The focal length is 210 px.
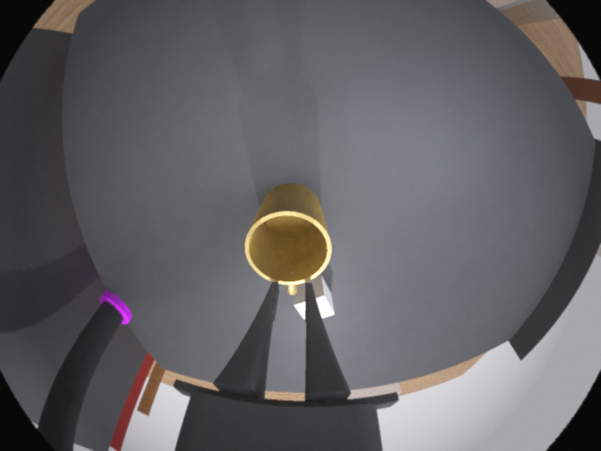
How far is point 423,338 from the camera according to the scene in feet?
1.192

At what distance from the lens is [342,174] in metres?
0.211

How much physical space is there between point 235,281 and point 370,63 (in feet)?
1.033

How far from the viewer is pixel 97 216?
8.89 inches

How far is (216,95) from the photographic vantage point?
0.171m

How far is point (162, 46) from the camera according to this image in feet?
0.444

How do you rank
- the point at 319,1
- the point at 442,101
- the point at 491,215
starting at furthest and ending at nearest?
the point at 491,215, the point at 442,101, the point at 319,1

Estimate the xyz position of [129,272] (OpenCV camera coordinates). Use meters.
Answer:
(-0.306, 0.085, 0.274)

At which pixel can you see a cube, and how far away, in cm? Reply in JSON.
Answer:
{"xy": [319, 295], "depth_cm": 23.6}

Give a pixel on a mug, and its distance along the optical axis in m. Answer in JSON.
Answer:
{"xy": [288, 237], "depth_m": 0.238}

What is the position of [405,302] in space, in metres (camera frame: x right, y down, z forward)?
(0.175, 0.128, 0.300)

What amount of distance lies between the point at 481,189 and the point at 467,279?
0.176 metres

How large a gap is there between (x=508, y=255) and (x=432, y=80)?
0.377 m

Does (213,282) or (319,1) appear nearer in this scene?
(319,1)

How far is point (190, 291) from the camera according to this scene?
28.6cm

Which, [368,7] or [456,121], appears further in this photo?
[456,121]

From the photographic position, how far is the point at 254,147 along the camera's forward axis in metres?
0.197

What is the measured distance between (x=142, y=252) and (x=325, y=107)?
12.64 inches

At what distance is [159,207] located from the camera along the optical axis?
223mm
